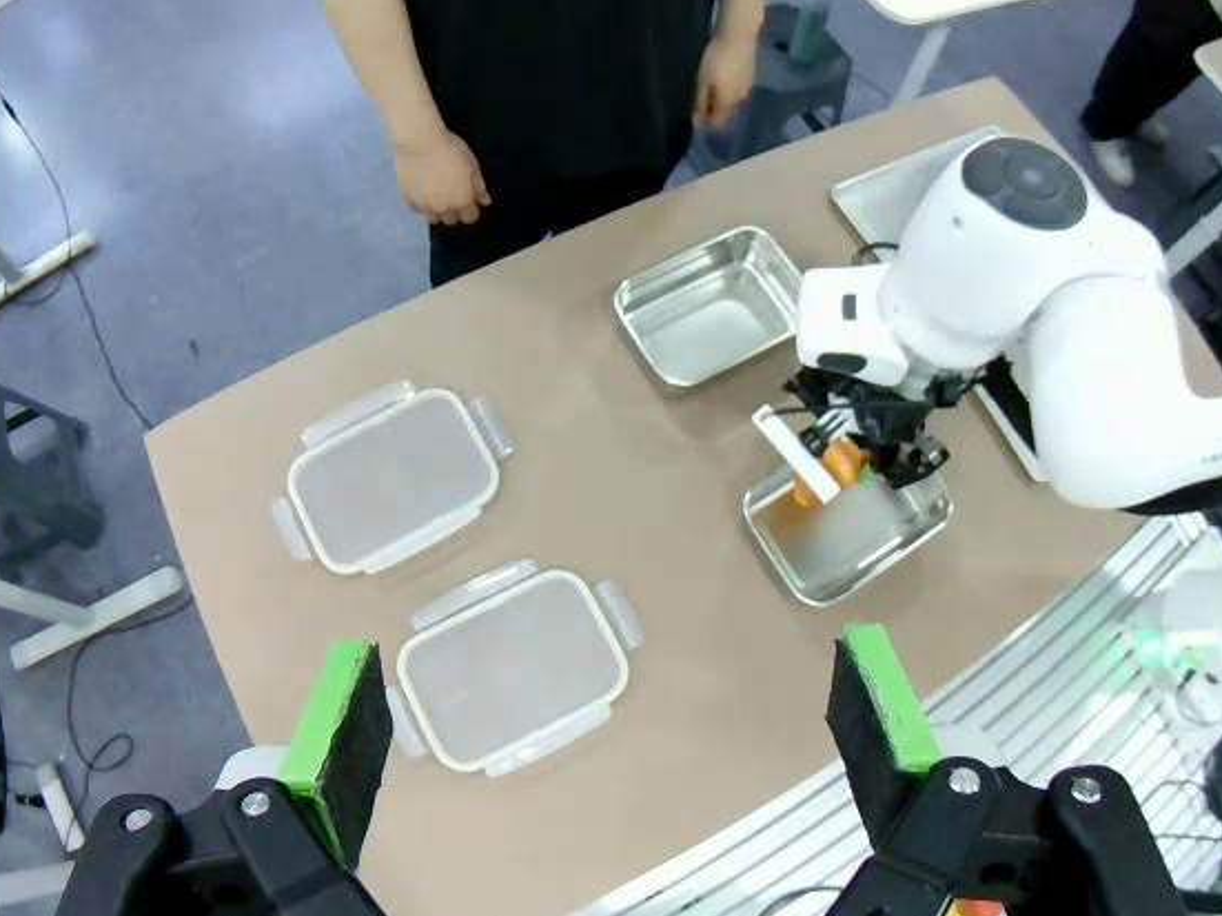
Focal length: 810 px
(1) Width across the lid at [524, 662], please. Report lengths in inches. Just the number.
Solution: 5.1
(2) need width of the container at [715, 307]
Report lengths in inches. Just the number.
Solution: 4.9
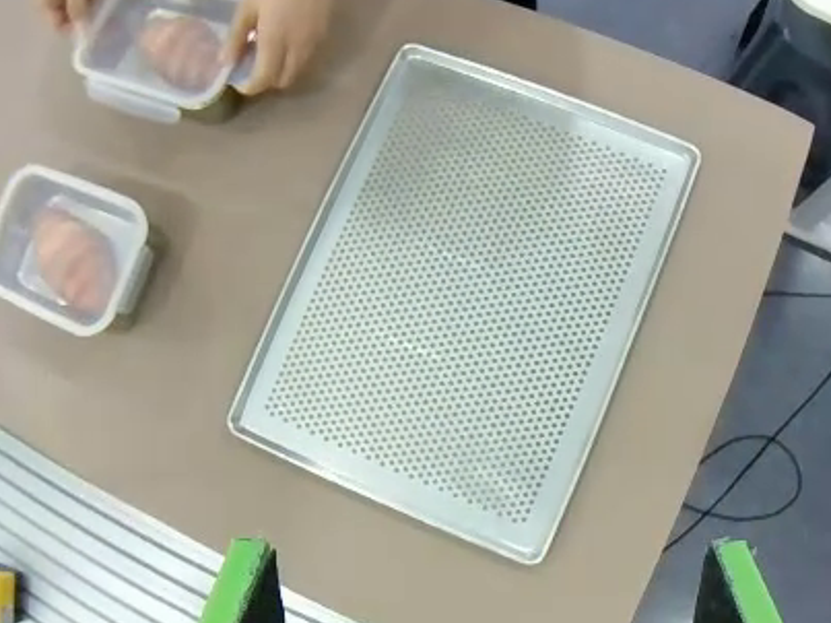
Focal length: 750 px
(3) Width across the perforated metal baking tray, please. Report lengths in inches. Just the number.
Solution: 12.1
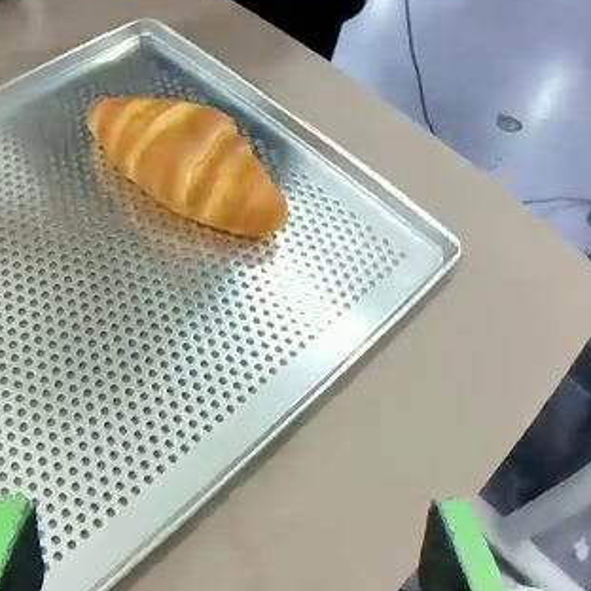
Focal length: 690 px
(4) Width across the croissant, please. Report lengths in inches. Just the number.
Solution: 2.6
